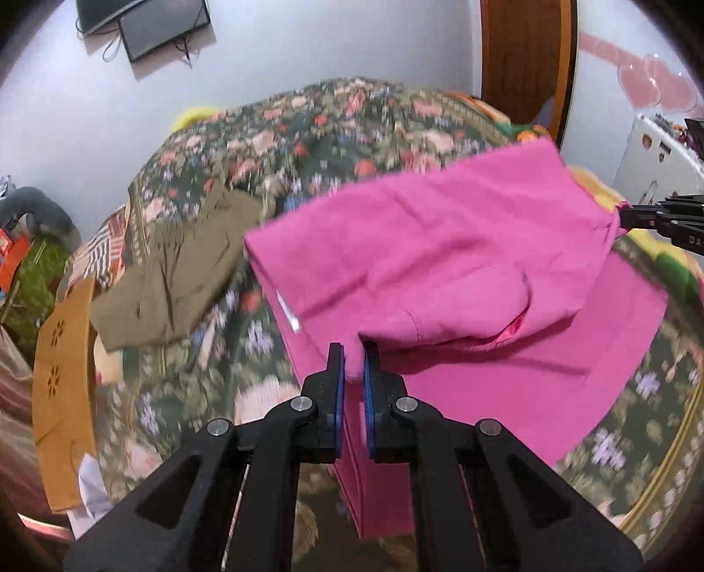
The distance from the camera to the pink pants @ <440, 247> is 16.3 centimeters.
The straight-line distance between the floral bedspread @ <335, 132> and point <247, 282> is 24.7 centimeters.
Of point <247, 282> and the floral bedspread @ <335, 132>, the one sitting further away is the floral bedspread @ <335, 132>.
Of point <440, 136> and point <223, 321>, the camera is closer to point <223, 321>.
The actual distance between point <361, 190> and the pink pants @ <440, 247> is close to 6.9 centimeters.
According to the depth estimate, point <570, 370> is 12.1 centimeters from the camera.
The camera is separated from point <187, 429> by 20.4 centimeters.
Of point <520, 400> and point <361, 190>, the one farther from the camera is point <361, 190>.
